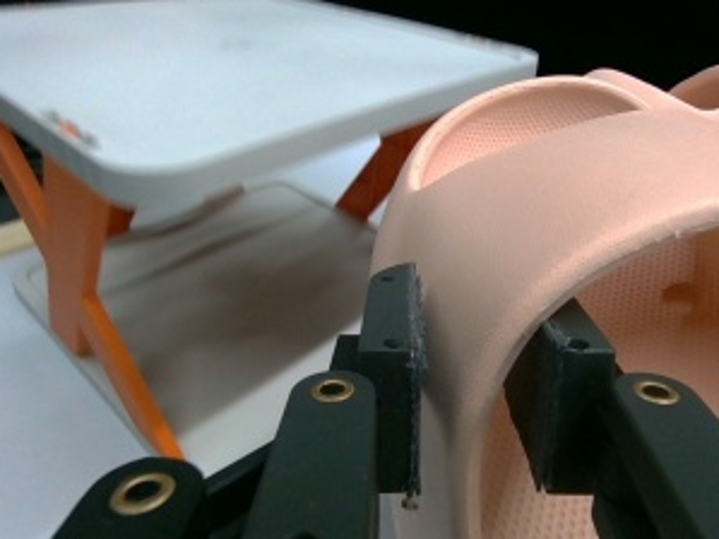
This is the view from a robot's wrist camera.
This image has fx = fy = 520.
Based on this photo, what's the distance between point column 10, row 99 and point column 203, row 123?
(A) 14 cm (B) 7 cm (C) 25 cm
B
The rack seen at column 208, row 92 is how far from the camera?
(A) 21 cm (B) 6 cm (C) 41 cm (D) 11 cm
A
Which one is closer to the lens, point column 203, row 123 or point column 587, row 366, in this image?
(A) point column 587, row 366 (B) point column 203, row 123
A
Taking depth into account, what's the distance between point column 587, row 366 and the rack seen at column 208, row 92?
(A) 12 cm (B) 30 cm (C) 19 cm (D) 8 cm
C
Taking point column 10, row 66 as the closer one, how much farther is point column 121, row 314?
(A) 25 cm (B) 12 cm (C) 6 cm (D) 53 cm
B
Less than 72 cm from the camera: is that where point column 147, row 381 is?
(A) No (B) Yes
B
How far do you reckon point column 121, row 314 is from point column 147, row 381?
(A) 2 cm (B) 3 cm (C) 7 cm (D) 14 cm
C
